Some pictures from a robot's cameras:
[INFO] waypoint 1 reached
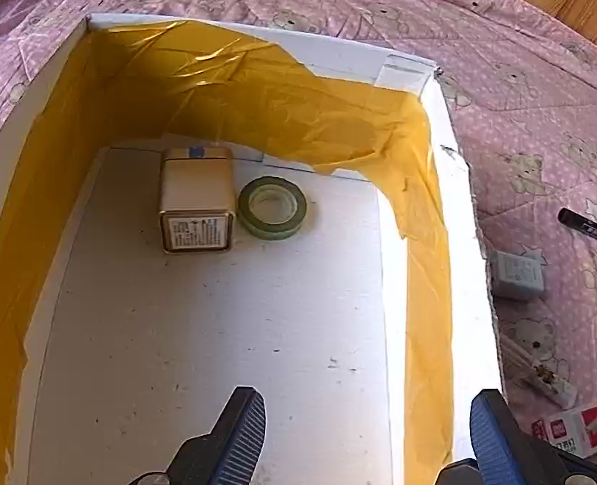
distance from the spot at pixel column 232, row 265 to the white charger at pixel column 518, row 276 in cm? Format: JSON {"answer_cm": 20.6}
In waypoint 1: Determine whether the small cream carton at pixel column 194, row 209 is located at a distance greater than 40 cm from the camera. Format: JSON {"answer": false}
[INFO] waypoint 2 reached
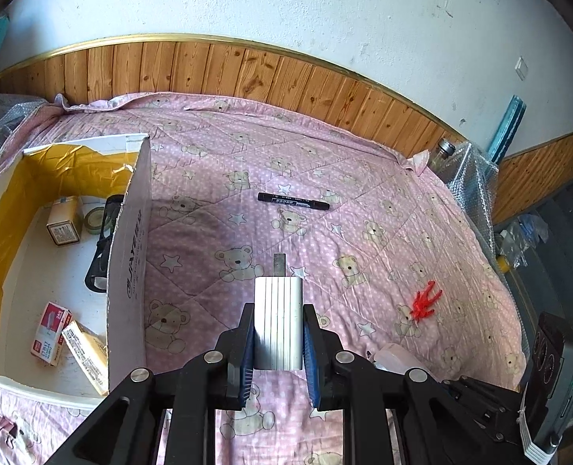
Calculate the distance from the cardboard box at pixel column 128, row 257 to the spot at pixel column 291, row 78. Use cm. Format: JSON {"answer_cm": 60.6}
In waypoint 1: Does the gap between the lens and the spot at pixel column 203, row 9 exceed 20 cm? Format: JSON {"answer": true}
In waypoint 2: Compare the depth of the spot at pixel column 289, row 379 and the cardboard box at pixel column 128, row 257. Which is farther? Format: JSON {"answer": "spot at pixel column 289, row 379"}
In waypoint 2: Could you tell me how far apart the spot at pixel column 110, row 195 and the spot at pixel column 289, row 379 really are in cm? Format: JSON {"answer_cm": 36.3}
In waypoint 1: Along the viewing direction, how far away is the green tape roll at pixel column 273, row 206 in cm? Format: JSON {"answer_cm": 31.5}
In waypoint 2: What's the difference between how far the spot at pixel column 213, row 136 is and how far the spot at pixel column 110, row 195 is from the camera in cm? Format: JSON {"answer_cm": 21.6}
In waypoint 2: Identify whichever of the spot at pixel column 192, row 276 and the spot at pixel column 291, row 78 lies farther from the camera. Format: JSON {"answer": "spot at pixel column 291, row 78"}
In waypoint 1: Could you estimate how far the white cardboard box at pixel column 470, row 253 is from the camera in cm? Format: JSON {"answer_cm": 17.7}
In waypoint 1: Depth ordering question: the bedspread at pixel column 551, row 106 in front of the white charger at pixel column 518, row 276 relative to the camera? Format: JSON {"answer": false}
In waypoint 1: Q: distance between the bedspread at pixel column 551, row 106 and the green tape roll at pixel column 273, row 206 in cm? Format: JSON {"answer_cm": 39.4}
